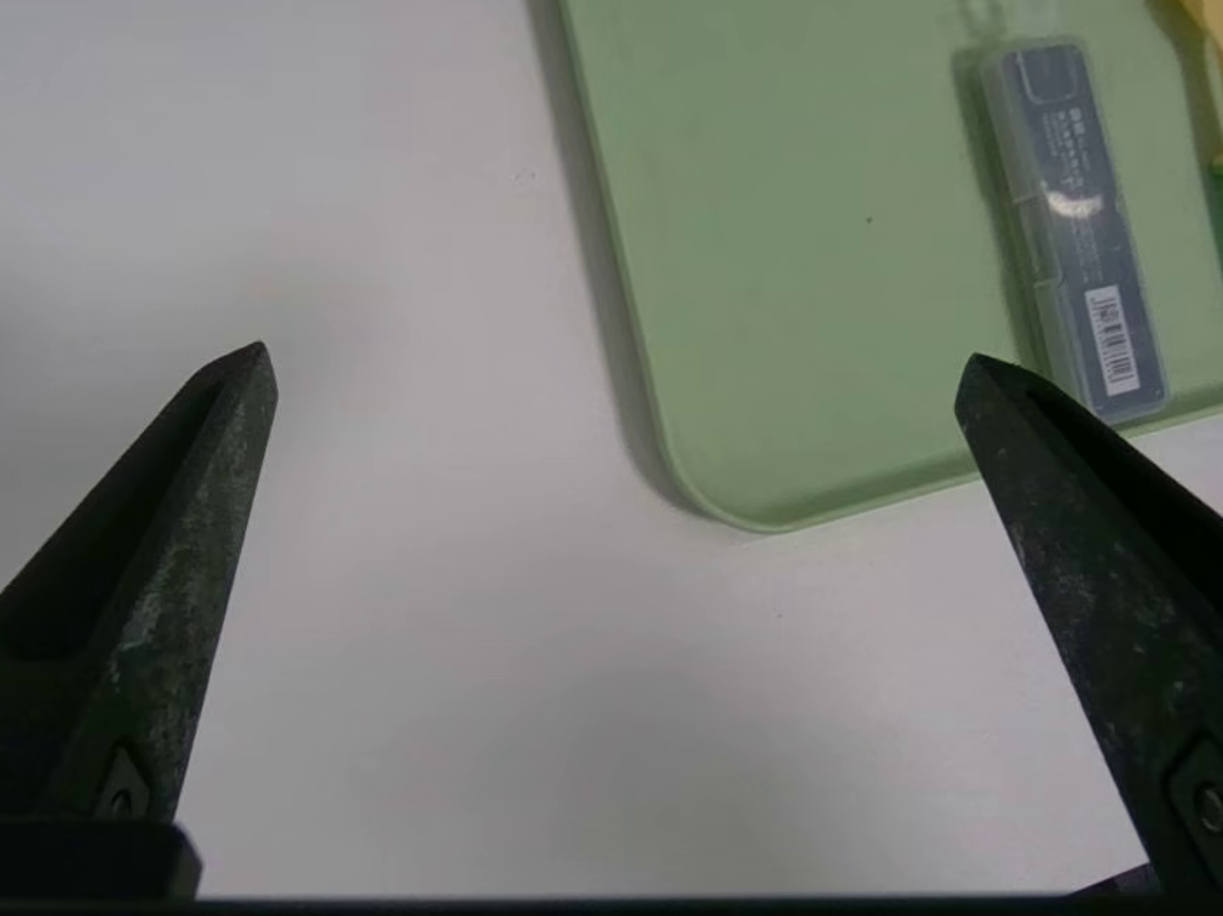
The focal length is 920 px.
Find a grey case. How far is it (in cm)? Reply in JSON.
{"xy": [1073, 223], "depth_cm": 28.8}
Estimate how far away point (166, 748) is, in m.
0.084
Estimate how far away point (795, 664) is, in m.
0.279
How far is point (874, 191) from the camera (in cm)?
29.1
